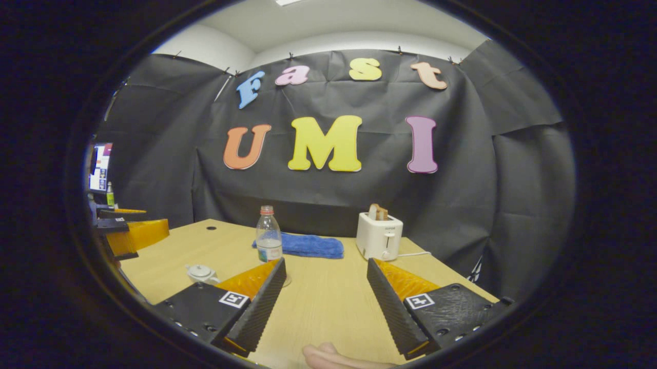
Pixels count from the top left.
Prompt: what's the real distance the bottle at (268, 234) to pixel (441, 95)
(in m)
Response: 1.074 m.

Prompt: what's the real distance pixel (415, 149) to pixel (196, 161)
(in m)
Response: 1.523 m.

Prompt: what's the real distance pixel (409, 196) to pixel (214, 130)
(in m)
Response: 1.467 m.

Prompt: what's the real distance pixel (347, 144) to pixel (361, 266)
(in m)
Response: 0.599 m.

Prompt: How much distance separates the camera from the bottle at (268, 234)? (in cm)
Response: 34.5 cm.

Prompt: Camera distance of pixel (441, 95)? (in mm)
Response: 613 mm.

